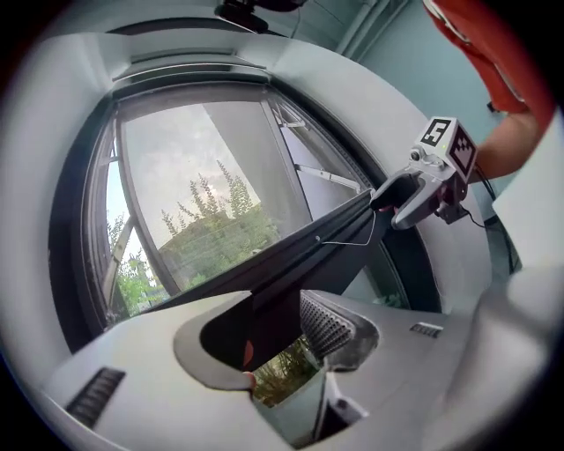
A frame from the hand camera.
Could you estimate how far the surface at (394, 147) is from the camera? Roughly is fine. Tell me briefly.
The range from the camera to the surface at (394, 147) is 12 in.
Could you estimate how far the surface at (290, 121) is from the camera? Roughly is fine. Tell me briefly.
The range from the camera to the surface at (290, 121) is 20 in.
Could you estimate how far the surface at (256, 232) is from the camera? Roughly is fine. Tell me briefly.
The range from the camera to the surface at (256, 232) is 22 in.
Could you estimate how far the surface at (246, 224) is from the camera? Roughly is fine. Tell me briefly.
The range from the camera to the surface at (246, 224) is 21 in.
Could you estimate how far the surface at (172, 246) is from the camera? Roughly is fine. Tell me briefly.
The range from the camera to the surface at (172, 246) is 15 in.
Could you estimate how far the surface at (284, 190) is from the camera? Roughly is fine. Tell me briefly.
The range from the camera to the surface at (284, 190) is 25 in.
